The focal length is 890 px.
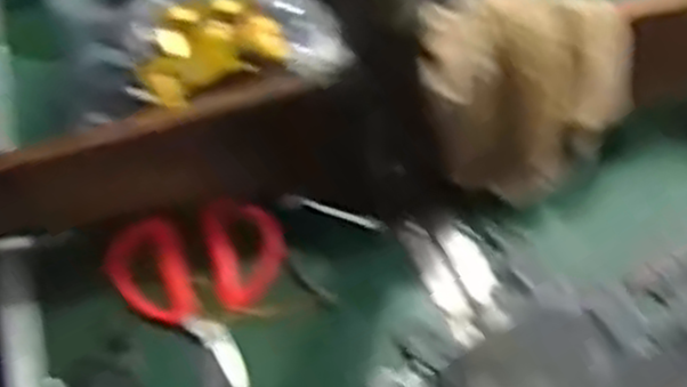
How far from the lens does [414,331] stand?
0.567 metres

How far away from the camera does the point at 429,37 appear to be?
56.4 centimetres

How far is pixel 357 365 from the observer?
55.2cm

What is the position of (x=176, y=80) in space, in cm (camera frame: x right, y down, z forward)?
(-11.2, -7.6, 61.0)

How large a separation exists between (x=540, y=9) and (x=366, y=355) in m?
0.254

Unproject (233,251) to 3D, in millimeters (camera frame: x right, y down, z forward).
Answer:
(-76, 41, 624)

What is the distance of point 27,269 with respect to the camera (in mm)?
612

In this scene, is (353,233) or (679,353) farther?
(353,233)

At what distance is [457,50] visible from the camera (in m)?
0.571

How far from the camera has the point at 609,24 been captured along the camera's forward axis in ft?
1.996

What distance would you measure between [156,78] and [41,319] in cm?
17.6

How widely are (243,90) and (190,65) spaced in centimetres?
5.2

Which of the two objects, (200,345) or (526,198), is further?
(526,198)

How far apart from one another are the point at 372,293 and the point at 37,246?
0.783 ft

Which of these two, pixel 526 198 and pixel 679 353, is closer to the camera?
pixel 679 353

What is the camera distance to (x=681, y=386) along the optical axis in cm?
51.1

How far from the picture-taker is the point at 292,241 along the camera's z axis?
0.627 m

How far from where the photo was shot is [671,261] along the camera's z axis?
23.32 inches

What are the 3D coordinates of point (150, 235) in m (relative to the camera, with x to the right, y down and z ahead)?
(-0.134, 0.030, 0.628)

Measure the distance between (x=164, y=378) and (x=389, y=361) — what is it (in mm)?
141

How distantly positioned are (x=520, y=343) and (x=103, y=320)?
0.271 m
